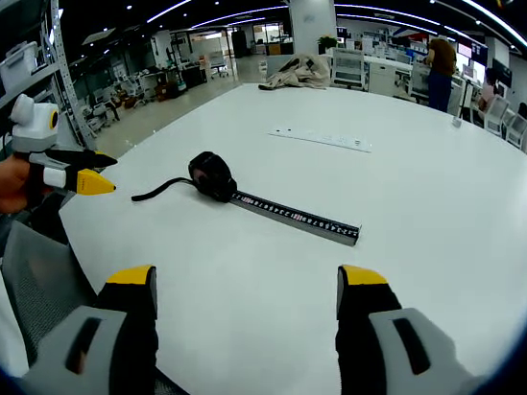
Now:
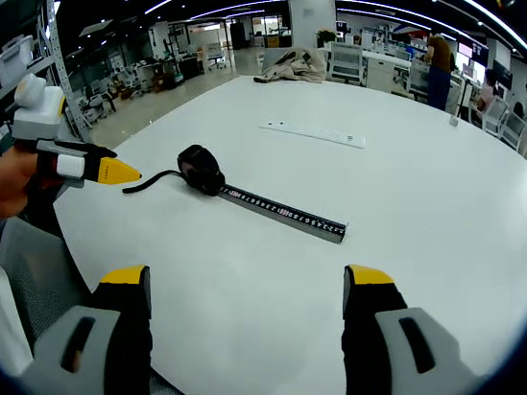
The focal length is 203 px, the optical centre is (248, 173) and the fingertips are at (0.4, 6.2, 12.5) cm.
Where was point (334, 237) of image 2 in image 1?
[348, 240]
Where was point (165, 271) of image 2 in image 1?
[175, 276]
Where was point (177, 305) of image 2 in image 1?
[182, 307]
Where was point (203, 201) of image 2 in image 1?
[214, 207]
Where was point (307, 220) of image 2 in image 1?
[321, 224]
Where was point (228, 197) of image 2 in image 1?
[241, 203]
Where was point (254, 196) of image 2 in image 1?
[267, 201]
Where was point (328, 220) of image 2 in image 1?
[342, 224]
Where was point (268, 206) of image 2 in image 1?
[281, 211]
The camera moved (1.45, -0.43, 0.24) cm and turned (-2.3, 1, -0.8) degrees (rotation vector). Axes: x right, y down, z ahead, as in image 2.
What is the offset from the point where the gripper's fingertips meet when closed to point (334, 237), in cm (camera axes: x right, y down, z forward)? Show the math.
Match in image 1: (348, 240)
Lens distortion: too large to triangulate
Depth by eye: about 27.0 cm
Right of the camera: about 12.7 cm
Down from the camera: about 9.4 cm
From the fingertips = (right, down, depth) - fingertips = (12.7, 9.4, 27.0) - (0.4, 6.2, 12.5) = (12.3, 3.2, 14.5) cm
Between the fingers? no
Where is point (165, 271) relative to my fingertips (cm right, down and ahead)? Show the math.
Match in image 1: (175, 276)
Lens distortion: too large to triangulate
Depth by eye: about 26.5 cm
Right of the camera: about -12.6 cm
Down from the camera: about 14.9 cm
From the fingertips = (right, down, depth) - fingertips = (-12.6, 14.9, 26.5) - (0.4, 6.2, 12.5) = (-13.0, 8.7, 14.0) cm
Between the fingers? no
